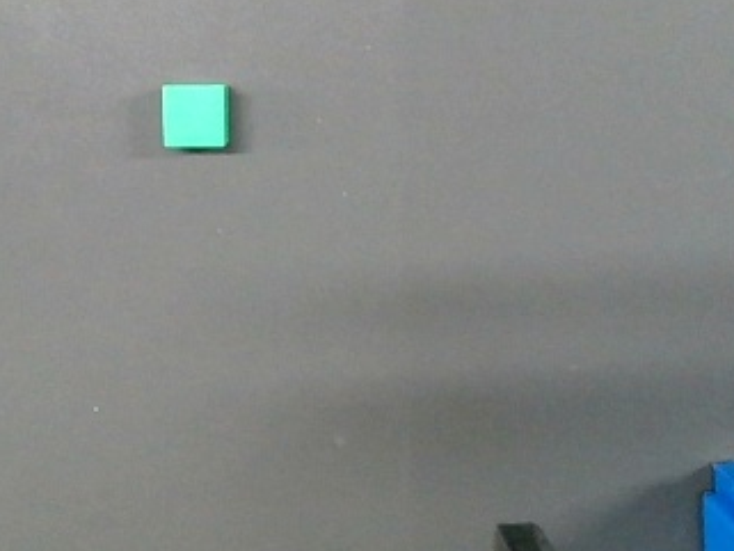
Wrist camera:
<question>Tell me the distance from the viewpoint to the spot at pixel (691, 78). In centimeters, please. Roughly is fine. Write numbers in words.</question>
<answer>Fifty-five centimetres</answer>
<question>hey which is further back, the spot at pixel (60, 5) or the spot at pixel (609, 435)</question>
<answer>The spot at pixel (609, 435)</answer>
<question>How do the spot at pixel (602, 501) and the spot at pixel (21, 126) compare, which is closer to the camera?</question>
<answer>The spot at pixel (21, 126)</answer>
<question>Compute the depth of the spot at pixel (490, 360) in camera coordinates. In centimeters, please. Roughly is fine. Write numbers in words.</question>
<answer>Fifty-eight centimetres</answer>
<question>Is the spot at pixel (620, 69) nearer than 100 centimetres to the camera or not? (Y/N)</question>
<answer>Y</answer>
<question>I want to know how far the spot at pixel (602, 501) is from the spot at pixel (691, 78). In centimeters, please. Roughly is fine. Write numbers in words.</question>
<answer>Twenty-eight centimetres</answer>
